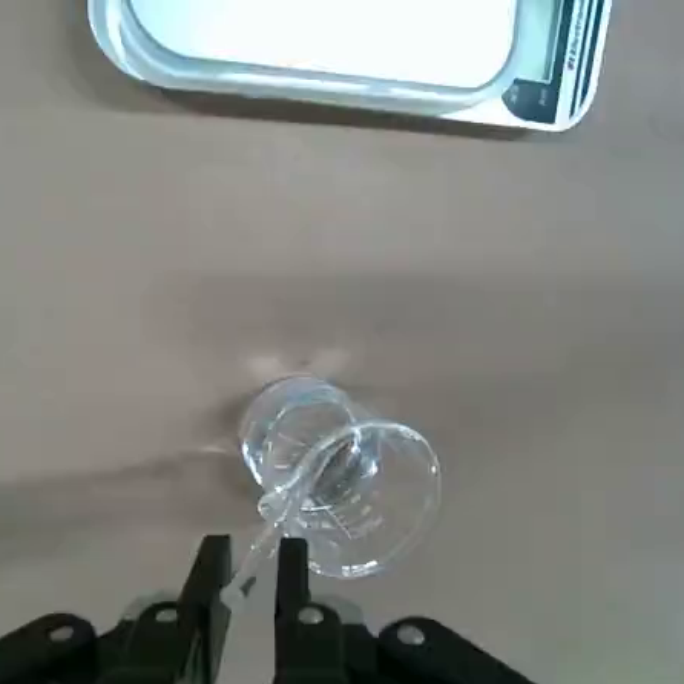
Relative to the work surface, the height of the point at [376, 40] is 33 mm.
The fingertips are 103 mm off the work surface.
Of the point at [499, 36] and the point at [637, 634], the point at [637, 634] is lower.
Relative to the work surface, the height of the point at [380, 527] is 31 mm.
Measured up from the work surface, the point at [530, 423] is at 0 mm.
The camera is 236 mm above the work surface.
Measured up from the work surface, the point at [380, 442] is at 19 mm.
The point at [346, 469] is 20 mm above the work surface.
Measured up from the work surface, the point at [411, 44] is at 33 mm.
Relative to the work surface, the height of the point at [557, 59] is 19 mm.
